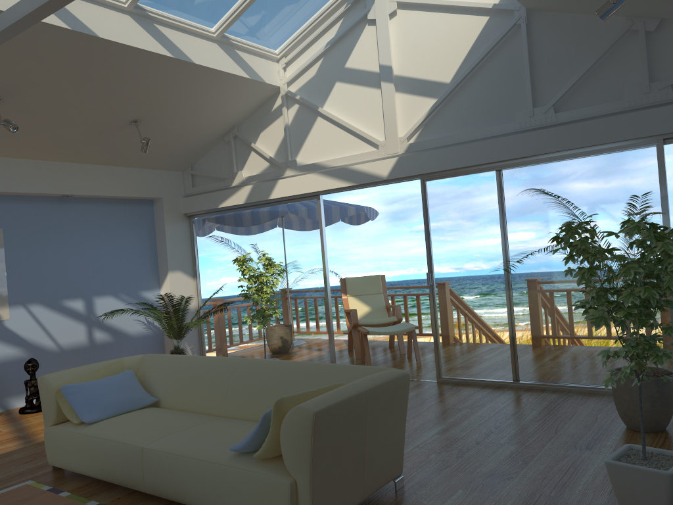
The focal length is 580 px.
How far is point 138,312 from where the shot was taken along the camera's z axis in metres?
6.35

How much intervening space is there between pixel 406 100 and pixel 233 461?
3999 mm

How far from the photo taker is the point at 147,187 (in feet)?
23.7

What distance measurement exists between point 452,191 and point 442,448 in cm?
252

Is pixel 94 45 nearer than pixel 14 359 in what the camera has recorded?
Yes

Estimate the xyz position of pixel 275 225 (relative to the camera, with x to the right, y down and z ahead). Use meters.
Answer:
(-0.71, -0.32, 6.84)

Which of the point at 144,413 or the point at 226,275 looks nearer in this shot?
the point at 144,413

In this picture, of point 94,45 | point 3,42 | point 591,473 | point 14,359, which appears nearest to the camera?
point 3,42

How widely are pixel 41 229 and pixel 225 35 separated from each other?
2882 mm

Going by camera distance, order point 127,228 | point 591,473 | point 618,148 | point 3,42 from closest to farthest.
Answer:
point 3,42 → point 591,473 → point 618,148 → point 127,228

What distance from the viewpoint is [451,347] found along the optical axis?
18.1ft

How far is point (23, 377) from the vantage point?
608cm

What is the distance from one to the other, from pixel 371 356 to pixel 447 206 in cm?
256

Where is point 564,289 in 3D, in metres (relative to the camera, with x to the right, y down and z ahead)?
(1.91, 0.31, 4.88)

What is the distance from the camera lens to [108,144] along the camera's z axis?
637 centimetres

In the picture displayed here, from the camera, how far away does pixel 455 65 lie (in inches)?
212

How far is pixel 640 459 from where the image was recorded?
2753 millimetres

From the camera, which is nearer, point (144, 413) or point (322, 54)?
point (144, 413)

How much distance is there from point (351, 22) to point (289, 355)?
3.72 metres

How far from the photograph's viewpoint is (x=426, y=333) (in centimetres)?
793

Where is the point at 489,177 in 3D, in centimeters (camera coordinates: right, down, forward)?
(137, -67, 522)

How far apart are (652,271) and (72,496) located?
3.39 m

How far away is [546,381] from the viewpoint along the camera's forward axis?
16.4 feet
